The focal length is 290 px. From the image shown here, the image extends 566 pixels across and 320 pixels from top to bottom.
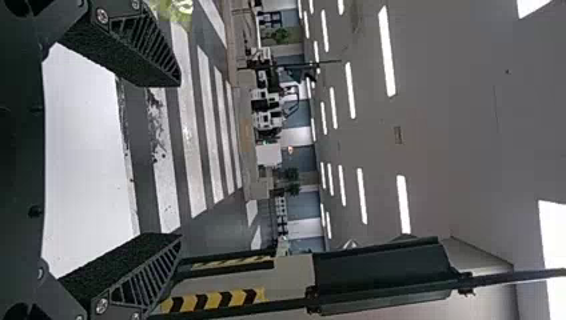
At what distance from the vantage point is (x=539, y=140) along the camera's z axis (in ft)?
5.981

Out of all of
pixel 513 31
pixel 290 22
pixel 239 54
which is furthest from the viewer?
pixel 290 22

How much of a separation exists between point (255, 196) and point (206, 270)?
4.486 metres

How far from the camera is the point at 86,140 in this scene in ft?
1.639

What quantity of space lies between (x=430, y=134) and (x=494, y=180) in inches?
41.22

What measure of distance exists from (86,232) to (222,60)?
5732mm

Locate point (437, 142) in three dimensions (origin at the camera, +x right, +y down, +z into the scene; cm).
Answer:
(160.5, -18.0, 309.9)

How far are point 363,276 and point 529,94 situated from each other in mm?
1601

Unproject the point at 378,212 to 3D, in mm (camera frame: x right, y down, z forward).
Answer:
(1722, 1025, 5492)

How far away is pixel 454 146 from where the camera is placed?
2.783 metres

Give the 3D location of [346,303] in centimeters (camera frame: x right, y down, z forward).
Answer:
(31.5, 77.6, 154.6)

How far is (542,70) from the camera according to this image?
5.737 feet

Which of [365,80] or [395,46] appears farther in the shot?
[365,80]

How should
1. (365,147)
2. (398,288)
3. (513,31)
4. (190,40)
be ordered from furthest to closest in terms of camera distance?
(365,147) → (190,40) → (513,31) → (398,288)

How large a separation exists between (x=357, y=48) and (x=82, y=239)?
6190 mm

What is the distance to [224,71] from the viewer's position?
5.950m

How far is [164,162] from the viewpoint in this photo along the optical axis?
8.455ft

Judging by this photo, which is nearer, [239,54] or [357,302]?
[357,302]

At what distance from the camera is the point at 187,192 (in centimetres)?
304.0

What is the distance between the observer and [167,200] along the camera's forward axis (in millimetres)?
2554

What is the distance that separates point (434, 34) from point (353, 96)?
3.648 metres

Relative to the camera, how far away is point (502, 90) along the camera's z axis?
2088mm

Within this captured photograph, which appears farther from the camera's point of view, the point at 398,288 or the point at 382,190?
the point at 382,190
